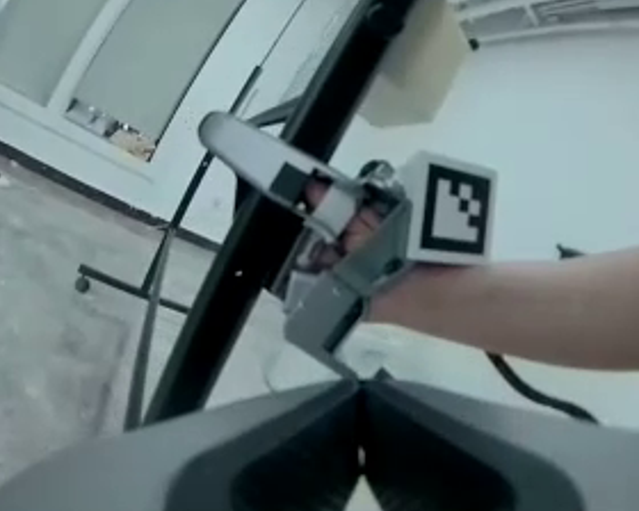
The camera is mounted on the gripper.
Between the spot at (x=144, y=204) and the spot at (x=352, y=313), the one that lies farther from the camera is the spot at (x=144, y=204).
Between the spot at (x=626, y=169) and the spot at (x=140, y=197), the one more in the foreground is the spot at (x=626, y=169).
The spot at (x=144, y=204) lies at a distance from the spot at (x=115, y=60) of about 3.5ft.
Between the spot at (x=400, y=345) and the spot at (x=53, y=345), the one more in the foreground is the spot at (x=53, y=345).
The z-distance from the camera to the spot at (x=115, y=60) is 6.7ft.
